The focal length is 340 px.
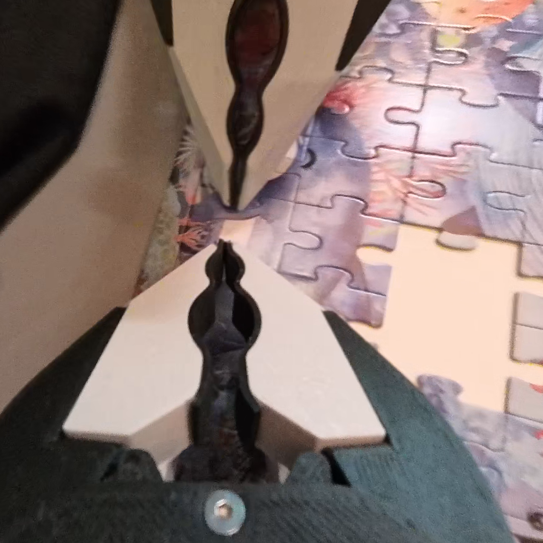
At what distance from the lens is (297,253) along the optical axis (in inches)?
6.14

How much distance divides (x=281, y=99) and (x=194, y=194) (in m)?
0.061

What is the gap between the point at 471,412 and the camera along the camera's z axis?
0.142 metres

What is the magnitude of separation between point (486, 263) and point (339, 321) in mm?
95

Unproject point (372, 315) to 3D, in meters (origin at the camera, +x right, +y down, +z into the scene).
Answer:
(0.040, 0.019, 0.150)

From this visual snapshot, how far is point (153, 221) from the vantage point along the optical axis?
0.521 ft

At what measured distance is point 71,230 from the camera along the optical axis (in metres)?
0.157

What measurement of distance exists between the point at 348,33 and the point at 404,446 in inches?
4.70

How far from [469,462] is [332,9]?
0.125 meters

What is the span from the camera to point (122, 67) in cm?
17.8

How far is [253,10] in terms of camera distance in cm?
18.5

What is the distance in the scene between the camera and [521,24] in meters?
0.182

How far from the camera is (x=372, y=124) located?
17.0 centimetres

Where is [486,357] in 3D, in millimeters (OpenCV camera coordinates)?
(82, 34, 148)

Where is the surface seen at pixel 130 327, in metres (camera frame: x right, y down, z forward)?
(-0.037, 0.015, 0.084)

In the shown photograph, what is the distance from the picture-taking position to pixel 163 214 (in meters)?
0.160
